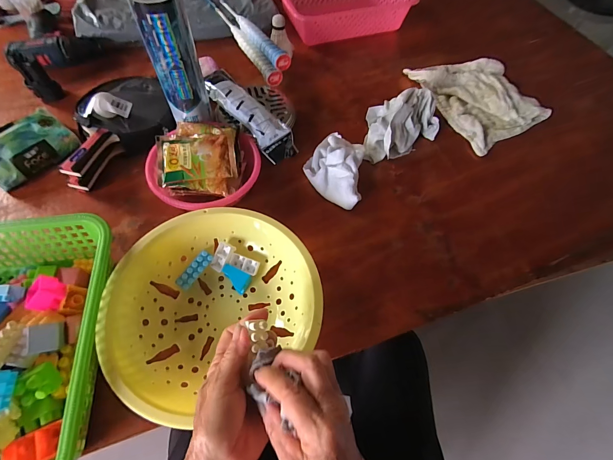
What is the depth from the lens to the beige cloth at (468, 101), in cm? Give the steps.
Edges: (404, 68), (484, 156)
Physical span across the view ≈ 24.4 cm
Apparent span = √((484 − 404)² + (156 − 68)²) = 119 px
Focal length ≈ 310 px
Distance = focal length × physical span / apparent span = 310 × 24.4 / 119 = 63.6 cm
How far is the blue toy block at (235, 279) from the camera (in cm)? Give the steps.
Edges: (221, 269), (249, 285)
Physical span across the view ≈ 4.4 cm
Apparent span = √((249 − 221)² + (285 − 269)²) = 32 px
Distance = focal length × physical span / apparent span = 310 × 4.4 / 32 = 42.6 cm
